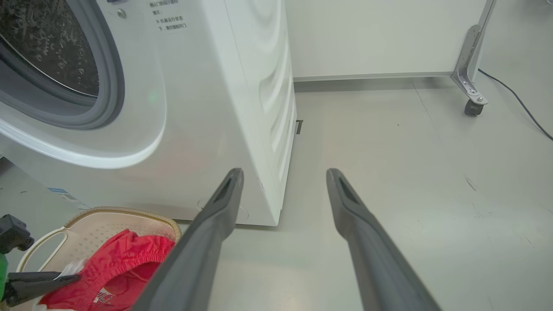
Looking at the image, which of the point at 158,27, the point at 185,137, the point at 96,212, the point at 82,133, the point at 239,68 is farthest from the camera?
the point at 96,212

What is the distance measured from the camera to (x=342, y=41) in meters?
0.696

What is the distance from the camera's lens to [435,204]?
465 millimetres

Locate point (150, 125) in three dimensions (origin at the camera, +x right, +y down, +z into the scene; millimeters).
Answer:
(-178, -65, 309)

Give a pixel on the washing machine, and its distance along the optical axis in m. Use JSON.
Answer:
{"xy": [208, 108], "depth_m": 0.256}

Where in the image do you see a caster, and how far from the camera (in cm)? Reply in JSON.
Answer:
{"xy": [473, 106], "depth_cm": 61.5}

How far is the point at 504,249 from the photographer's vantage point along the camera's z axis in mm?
376

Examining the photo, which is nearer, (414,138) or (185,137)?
(185,137)

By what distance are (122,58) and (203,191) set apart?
0.762 ft

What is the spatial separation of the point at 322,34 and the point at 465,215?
65.1 cm

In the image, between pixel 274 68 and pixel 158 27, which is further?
pixel 274 68

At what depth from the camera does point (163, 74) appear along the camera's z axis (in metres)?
0.230

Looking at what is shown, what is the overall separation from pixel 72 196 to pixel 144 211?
0.873ft

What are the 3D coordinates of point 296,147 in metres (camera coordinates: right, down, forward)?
(0.073, -0.069, 0.665)

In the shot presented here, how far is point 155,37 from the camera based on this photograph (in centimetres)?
20.4

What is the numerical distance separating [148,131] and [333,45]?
2.167ft

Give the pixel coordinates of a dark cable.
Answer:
(522, 104)

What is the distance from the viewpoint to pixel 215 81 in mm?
229

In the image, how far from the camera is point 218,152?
0.309 m

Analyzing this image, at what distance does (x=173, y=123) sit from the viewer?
0.281m
